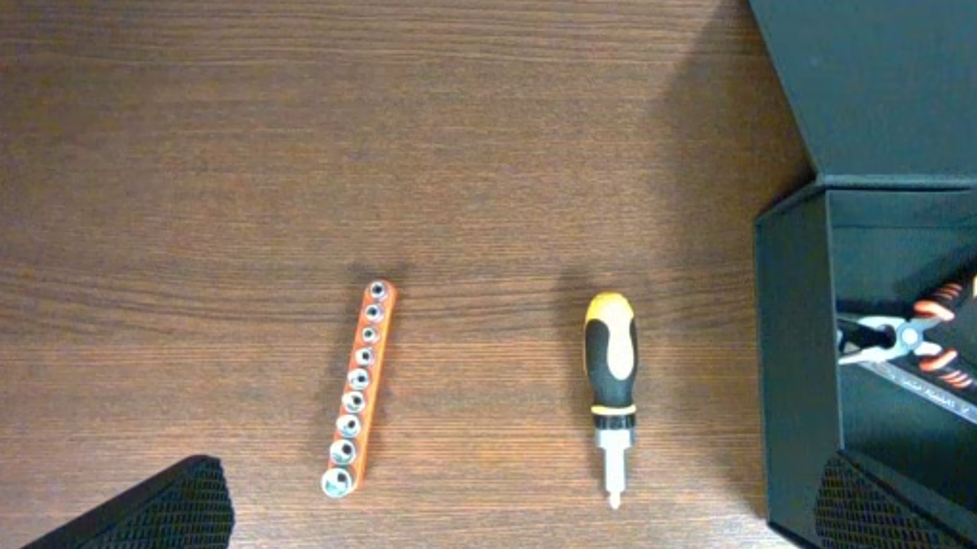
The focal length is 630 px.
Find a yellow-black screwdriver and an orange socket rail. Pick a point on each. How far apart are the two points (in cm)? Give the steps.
Yellow-black screwdriver: at (609, 313), depth ≈ 34.5 cm
Orange socket rail: at (365, 363), depth ≈ 35.0 cm
Offset in the image plane ≈ 13.9 cm
Depth offset = 35.0 − 34.5 = 0.5 cm
Total distance = √(offset in the image plane² + depth offset²) = √(13.9² + 0.5²) = 13.9 cm
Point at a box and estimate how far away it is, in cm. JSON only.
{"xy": [968, 112], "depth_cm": 33.5}
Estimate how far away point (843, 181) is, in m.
0.304
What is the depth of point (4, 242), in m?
0.370
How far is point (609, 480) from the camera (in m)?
0.349
